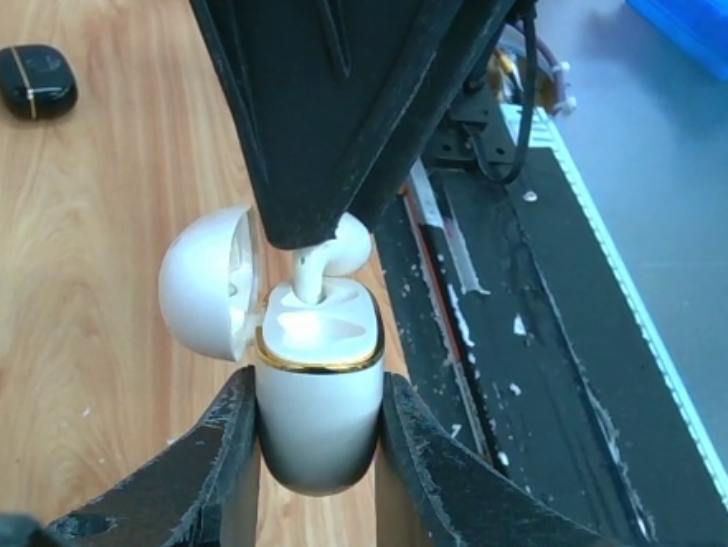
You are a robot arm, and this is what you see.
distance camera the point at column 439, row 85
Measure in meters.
It's about 0.150m away.
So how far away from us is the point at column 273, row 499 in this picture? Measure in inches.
Looks like 12.4in.
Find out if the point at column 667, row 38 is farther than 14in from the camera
yes
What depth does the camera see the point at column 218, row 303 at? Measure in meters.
That's 0.110m.
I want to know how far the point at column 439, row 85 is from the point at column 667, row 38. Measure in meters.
It comes to 0.618m.
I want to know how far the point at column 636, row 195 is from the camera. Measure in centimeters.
52.2cm from the camera.
